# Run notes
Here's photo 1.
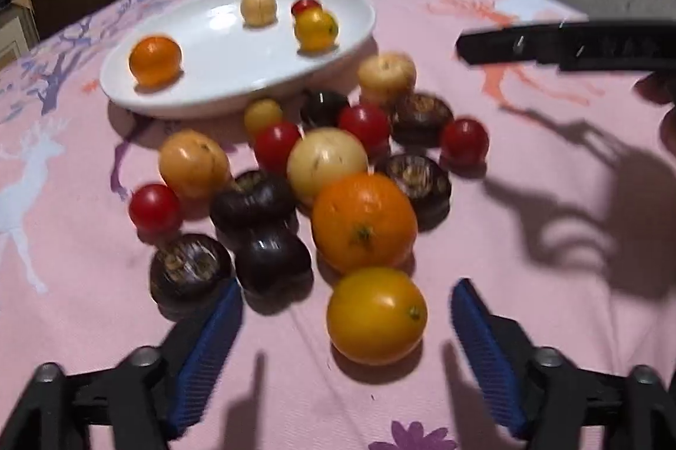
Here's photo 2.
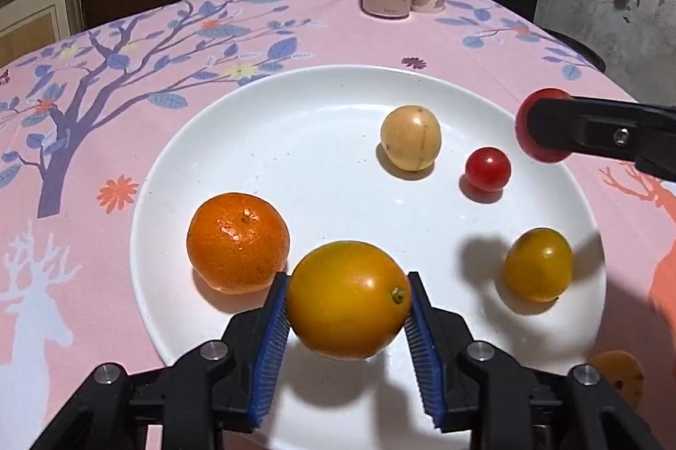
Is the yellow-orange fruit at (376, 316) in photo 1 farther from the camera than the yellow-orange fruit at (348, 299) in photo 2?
Yes.

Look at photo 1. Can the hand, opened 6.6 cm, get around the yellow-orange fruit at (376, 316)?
Yes.

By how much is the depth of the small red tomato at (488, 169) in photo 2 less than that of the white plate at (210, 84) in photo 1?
7 cm.

